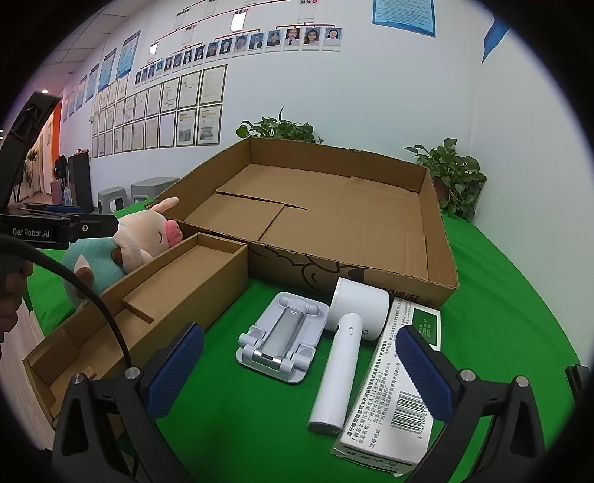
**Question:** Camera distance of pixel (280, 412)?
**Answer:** Pixel (280, 412) sits about 15.7 centimeters away.

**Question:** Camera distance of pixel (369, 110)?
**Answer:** Pixel (369, 110) sits about 103.5 centimeters away.

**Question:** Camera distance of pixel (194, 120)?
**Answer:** Pixel (194, 120) sits about 136.0 centimeters away.

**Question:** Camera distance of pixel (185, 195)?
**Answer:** Pixel (185, 195) sits about 36.6 centimeters away.

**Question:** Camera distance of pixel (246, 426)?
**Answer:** Pixel (246, 426) sits about 14.0 centimeters away.

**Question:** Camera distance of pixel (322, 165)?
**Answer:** Pixel (322, 165) sits about 50.8 centimeters away.

